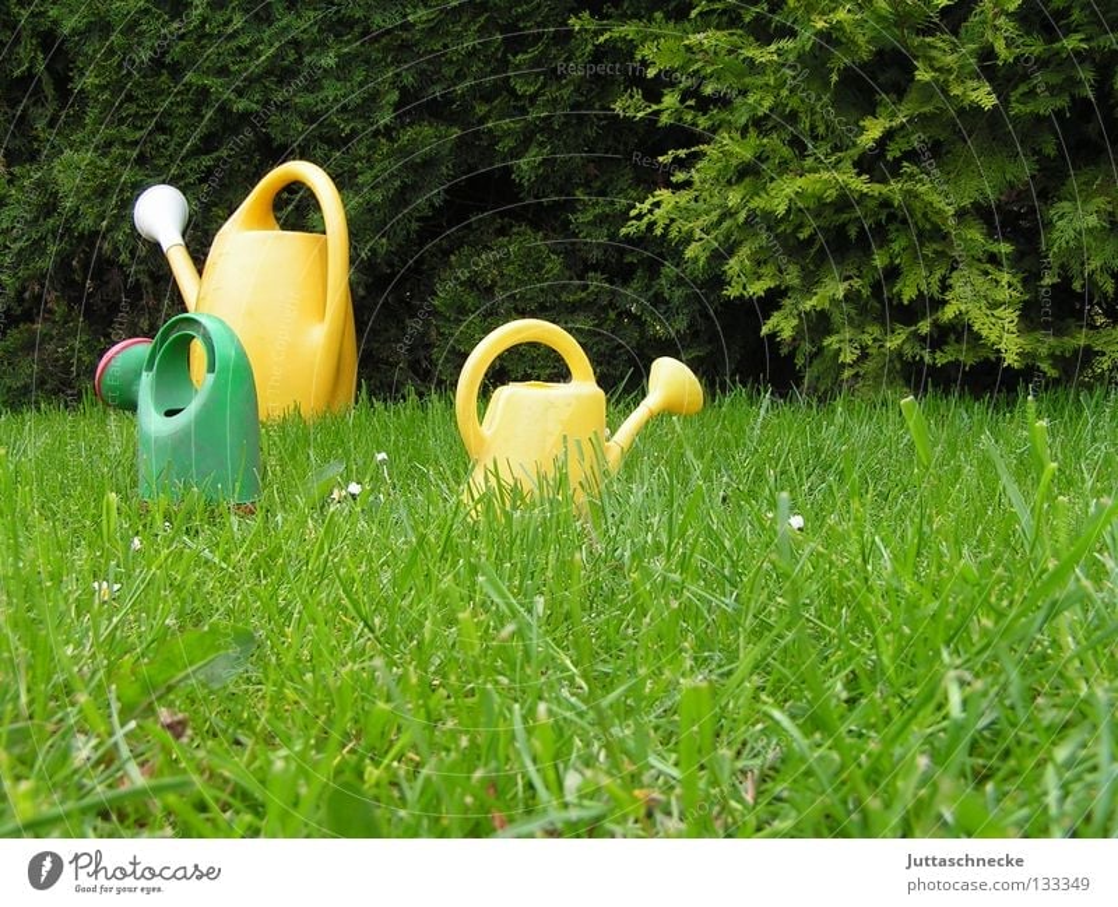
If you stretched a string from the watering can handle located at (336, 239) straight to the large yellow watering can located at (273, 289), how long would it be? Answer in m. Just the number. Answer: 0.14
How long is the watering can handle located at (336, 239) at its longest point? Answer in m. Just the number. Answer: 0.34
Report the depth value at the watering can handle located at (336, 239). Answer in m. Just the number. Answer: 2.35
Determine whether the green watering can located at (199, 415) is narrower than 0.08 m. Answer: No.
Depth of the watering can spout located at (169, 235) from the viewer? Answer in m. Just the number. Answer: 2.45
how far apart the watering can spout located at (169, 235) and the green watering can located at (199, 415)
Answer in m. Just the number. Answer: 0.73
